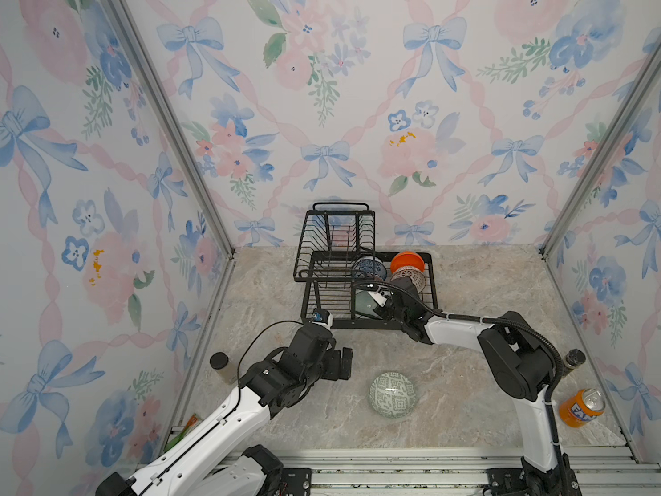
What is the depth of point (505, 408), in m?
0.872
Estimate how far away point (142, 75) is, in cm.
78.0
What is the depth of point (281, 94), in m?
0.856
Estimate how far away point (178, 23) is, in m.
0.739
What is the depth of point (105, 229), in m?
0.665
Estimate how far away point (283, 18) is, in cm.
74.3
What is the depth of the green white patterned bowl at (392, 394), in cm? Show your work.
Edge pixels: (376, 411), (409, 378)
Physical size ≈ 11.8 cm
Size in pixels = √((409 - 376)² + (411 - 378)²) = 47 px
Focal length ≈ 330 px
Distance from the camera = focal length × physical size / size in pixels = 330 × 11.8 / 47 = 82.9 cm
